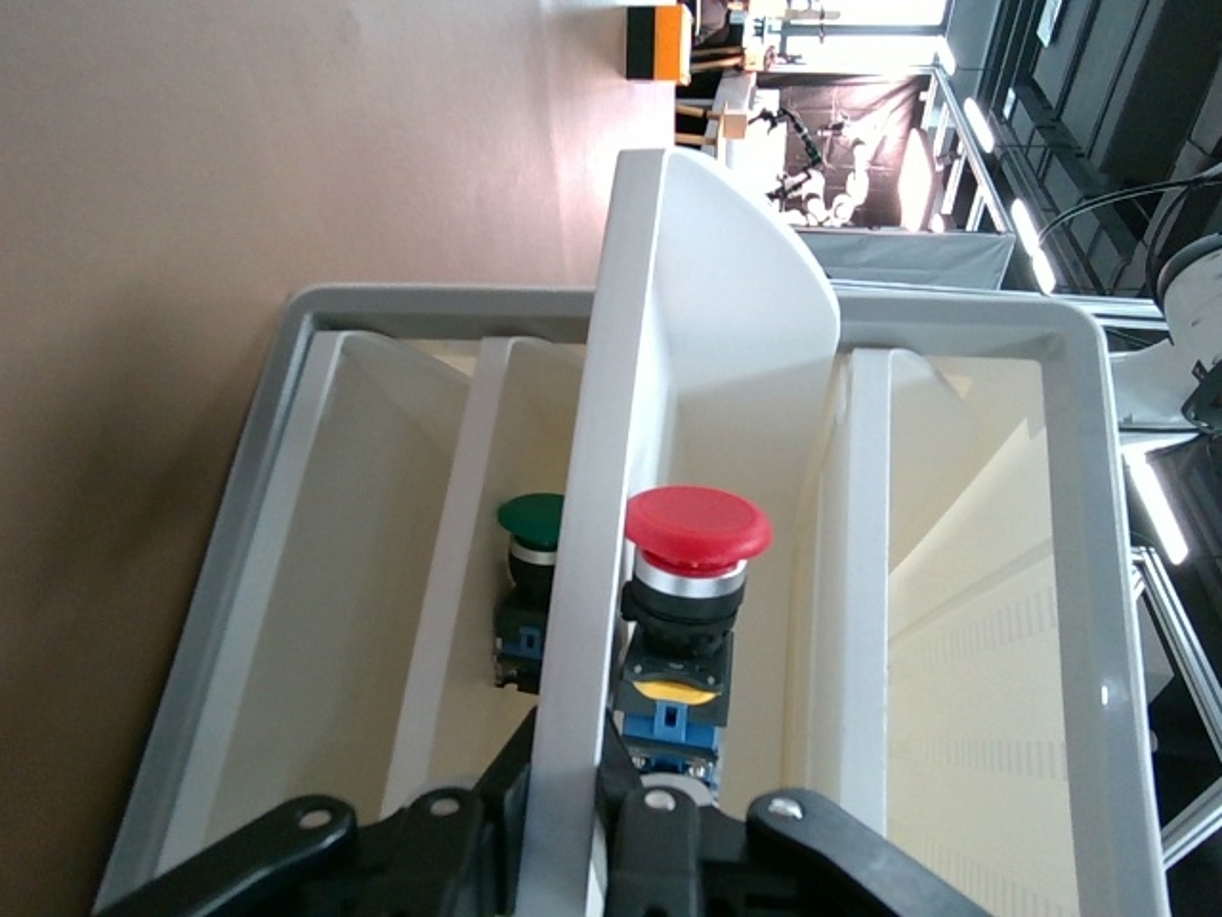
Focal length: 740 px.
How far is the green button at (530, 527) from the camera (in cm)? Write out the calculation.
Real size ≈ 2.3 cm
Edges: (530, 493), (530, 549)
Apparent size = 549 − 493 = 56 px
Depth = focal length × real size / apparent size = 740 × 2.3 / 56 = 30.4 cm
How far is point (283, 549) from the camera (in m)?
0.257
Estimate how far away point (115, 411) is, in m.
0.211
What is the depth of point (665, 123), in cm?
120.1
